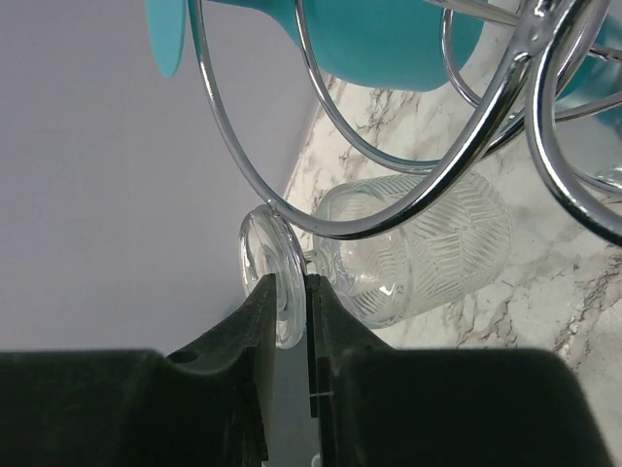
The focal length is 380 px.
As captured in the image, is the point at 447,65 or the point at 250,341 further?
the point at 447,65

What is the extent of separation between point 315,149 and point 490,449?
547mm

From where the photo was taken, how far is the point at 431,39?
0.20 metres

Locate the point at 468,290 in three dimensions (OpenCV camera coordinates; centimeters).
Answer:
(7.3, 2.5, 17.8)

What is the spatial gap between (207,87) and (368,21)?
87mm

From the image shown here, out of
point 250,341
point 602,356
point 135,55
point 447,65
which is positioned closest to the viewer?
point 250,341

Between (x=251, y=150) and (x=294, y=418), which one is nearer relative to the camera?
(x=251, y=150)

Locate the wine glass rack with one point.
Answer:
[283,206]

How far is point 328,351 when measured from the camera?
0.08 m

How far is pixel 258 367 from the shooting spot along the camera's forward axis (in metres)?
0.08

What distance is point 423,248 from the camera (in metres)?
0.15

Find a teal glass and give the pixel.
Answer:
[389,50]

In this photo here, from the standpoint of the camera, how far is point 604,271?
0.26 meters

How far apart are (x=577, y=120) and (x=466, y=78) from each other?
115mm

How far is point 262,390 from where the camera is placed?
0.09 metres

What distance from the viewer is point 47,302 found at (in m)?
0.61

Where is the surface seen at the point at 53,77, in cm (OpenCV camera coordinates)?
(-26.4, -16.1, 38.1)

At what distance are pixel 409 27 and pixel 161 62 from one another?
0.12 m

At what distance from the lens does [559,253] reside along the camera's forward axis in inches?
11.09
